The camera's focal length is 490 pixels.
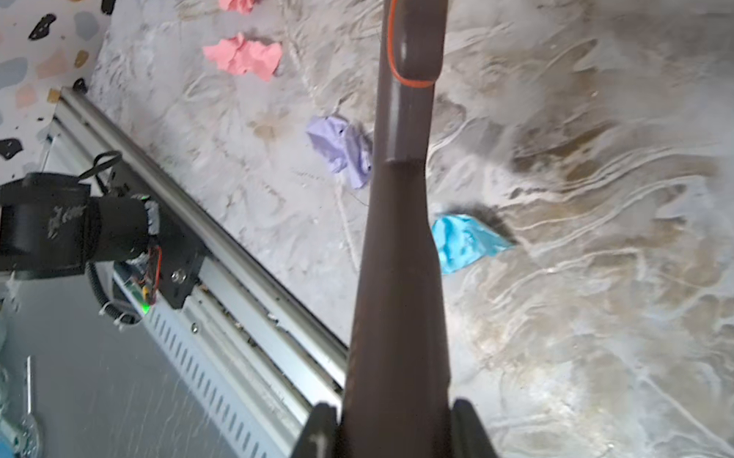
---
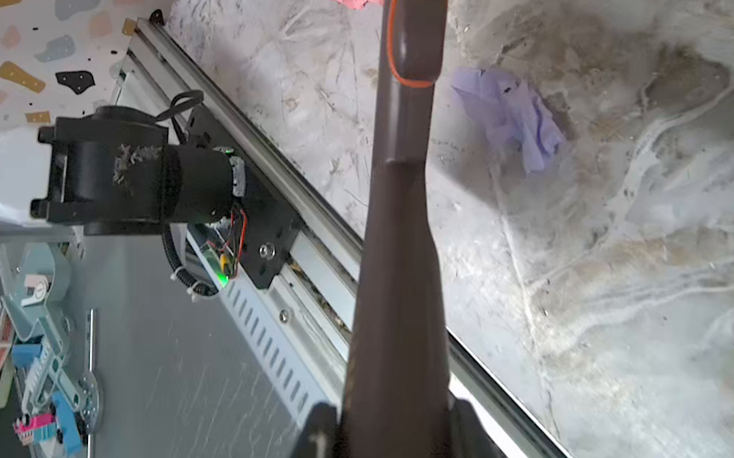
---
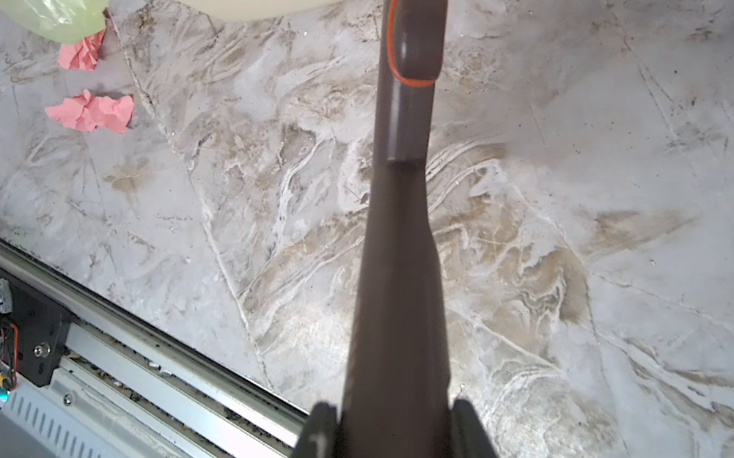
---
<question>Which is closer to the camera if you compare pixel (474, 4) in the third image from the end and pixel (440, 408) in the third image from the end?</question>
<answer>pixel (440, 408) in the third image from the end</answer>
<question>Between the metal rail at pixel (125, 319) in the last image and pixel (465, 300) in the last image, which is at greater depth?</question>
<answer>the metal rail at pixel (125, 319) in the last image</answer>
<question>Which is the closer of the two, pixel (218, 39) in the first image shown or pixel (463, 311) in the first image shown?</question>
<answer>pixel (463, 311) in the first image shown</answer>
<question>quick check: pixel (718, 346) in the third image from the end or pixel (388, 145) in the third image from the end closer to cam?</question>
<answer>pixel (388, 145) in the third image from the end</answer>
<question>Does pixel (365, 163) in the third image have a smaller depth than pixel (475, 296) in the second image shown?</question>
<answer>nope</answer>
